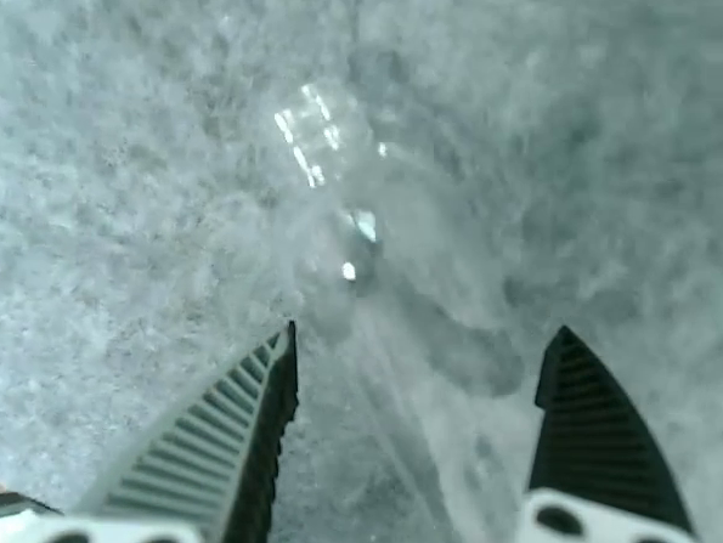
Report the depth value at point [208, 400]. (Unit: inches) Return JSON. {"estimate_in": 4.0}
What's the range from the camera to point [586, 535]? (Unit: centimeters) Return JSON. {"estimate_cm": 7.2}
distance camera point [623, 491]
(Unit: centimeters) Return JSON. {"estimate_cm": 8.1}
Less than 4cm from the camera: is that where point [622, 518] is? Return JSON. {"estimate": false}
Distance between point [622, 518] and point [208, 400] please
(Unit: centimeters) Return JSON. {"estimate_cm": 6.9}
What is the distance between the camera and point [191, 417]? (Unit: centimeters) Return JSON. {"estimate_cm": 9.7}
